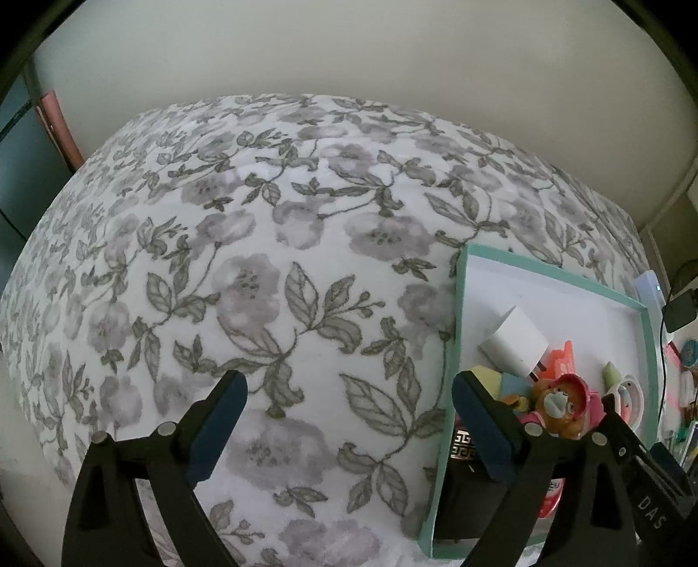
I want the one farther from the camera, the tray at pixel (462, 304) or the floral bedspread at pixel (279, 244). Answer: the floral bedspread
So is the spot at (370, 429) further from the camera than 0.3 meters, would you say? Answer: no
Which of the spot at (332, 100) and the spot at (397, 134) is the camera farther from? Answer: the spot at (332, 100)
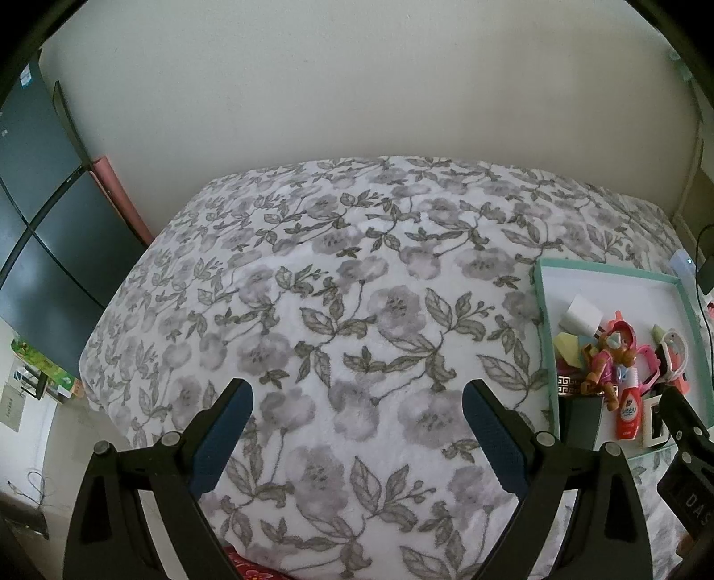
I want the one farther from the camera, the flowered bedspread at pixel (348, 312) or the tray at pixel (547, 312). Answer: the flowered bedspread
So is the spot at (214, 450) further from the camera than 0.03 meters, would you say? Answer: yes
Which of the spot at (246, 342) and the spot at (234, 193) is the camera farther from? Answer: the spot at (234, 193)
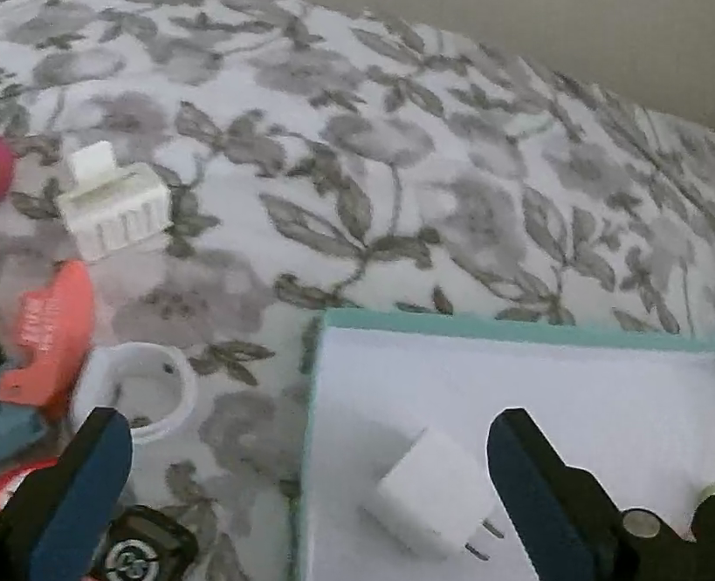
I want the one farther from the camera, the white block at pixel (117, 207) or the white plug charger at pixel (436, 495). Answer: the white block
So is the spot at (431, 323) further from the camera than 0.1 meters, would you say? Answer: yes
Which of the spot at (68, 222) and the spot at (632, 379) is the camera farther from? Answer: the spot at (632, 379)
